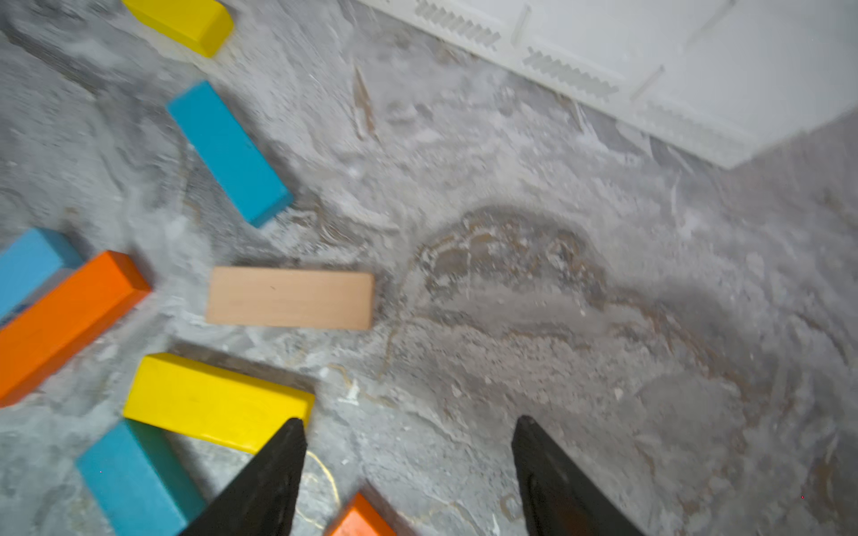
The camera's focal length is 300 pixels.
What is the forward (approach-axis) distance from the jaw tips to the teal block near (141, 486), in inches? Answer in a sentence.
In the gripper's forward direction, the gap from the tips to the teal block near (141, 486) measures 0.9 in.

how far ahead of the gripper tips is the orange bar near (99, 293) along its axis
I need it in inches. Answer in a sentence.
In the gripper's forward direction, the gap from the tips to the orange bar near (99, 293) measures 3.0 in.

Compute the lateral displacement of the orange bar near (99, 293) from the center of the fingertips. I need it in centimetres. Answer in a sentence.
Seen from the wrist camera, the orange bar near (99, 293) is offset from the fingertips by 17.3 cm to the left.

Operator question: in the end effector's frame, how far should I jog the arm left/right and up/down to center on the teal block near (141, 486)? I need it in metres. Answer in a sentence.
The in-plane displacement from the gripper axis to the teal block near (141, 486) amounts to 0.135 m to the left and 0.071 m down.

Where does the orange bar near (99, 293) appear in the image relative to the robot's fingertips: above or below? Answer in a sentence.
In the image, the orange bar near (99, 293) is above the robot's fingertips.

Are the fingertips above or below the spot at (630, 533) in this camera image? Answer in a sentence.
In the camera image, the fingertips are above the spot at (630, 533).

